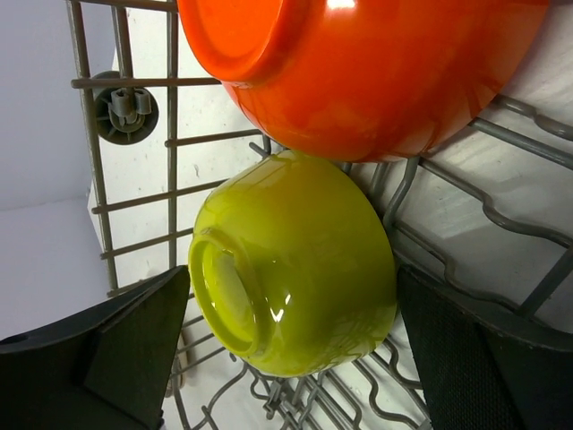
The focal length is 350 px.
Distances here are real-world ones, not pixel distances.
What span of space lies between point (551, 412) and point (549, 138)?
76 mm

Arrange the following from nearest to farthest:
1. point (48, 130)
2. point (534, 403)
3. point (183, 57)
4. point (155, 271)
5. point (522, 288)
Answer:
point (534, 403), point (522, 288), point (183, 57), point (155, 271), point (48, 130)

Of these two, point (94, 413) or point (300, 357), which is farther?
point (300, 357)

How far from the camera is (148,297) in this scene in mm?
106

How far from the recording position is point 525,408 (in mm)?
66

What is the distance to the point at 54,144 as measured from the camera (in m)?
0.547

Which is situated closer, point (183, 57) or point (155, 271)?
point (183, 57)

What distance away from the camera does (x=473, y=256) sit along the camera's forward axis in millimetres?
128

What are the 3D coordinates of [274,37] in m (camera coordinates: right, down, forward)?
(-0.004, -0.042, 0.080)

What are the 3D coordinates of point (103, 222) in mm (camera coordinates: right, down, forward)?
(-92, 1, 169)

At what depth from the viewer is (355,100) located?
0.298ft

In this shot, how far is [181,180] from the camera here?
1.057ft

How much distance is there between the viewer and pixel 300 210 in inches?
5.36

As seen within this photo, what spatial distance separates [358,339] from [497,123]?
0.095m

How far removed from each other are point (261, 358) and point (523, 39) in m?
0.141

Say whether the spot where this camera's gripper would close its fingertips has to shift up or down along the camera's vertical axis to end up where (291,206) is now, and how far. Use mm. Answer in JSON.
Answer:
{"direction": "up", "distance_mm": 23}

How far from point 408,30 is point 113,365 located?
4.15 inches

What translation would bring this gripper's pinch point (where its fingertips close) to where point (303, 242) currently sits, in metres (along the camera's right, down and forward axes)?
(0.005, -0.010, -0.018)

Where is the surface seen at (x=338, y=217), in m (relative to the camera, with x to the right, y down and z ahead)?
(0.018, -0.001, 0.138)

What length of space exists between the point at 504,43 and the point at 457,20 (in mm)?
17

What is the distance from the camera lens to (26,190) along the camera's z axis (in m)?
0.655

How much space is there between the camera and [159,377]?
11.5 cm

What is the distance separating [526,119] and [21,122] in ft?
1.888

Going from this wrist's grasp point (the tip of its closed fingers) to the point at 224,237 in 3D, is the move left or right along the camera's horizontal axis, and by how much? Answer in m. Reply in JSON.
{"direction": "left", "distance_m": 0.027}

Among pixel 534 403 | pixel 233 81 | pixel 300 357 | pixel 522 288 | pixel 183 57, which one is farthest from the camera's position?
pixel 183 57

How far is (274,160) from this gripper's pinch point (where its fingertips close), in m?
0.046

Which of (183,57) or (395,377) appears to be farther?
(183,57)
